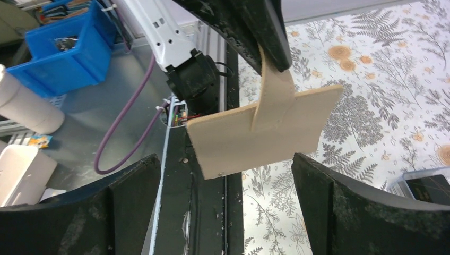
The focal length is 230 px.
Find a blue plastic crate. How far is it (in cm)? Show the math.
Pixel: (58, 71)
Edges: (50, 24), (79, 88)
Size in the image = √((79 - 50)² + (88 - 24)²) = 70 px
Physical size ≈ 19.1 cm
Depth = focal length · physical size / size in the image = 230 · 19.1 / 70 = 62.8 cm
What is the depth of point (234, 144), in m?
0.17
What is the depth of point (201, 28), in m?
0.65
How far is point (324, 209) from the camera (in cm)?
10.0
